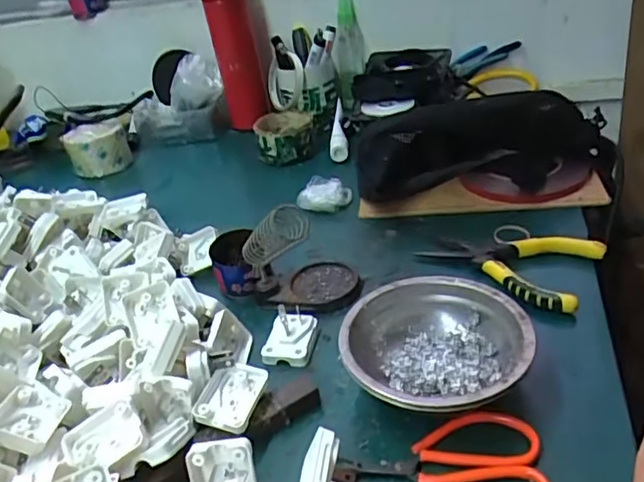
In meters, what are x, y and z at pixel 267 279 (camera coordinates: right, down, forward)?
(-0.049, 0.034, 0.504)

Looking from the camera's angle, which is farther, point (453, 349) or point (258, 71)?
point (258, 71)

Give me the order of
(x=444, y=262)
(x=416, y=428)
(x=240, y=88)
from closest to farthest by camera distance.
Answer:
(x=416, y=428)
(x=444, y=262)
(x=240, y=88)

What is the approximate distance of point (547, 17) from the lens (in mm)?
596

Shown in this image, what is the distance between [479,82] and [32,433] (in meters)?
0.57

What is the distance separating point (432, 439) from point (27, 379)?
305 millimetres

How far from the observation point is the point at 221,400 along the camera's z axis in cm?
39.5

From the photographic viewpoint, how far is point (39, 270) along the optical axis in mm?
548

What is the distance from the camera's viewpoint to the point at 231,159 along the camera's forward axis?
841 millimetres

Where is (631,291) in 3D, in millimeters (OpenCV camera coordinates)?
(435, 71, 792)

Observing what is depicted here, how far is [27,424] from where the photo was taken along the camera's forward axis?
1.206ft

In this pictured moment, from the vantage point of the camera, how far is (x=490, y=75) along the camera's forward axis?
0.66 m

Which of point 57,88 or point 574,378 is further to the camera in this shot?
point 57,88

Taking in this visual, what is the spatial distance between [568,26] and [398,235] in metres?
0.31

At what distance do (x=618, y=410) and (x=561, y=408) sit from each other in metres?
0.04

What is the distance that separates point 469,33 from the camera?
69.6 centimetres

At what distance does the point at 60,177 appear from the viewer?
36.91 inches

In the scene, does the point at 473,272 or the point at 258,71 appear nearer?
the point at 473,272

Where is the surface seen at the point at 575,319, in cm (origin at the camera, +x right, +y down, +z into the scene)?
(19.7, 6.1, 43.8)

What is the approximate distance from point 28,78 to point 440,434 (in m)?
0.82

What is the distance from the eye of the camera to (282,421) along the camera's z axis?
391 mm

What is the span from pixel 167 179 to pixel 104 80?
0.18 metres

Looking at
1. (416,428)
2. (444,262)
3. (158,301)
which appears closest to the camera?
(416,428)
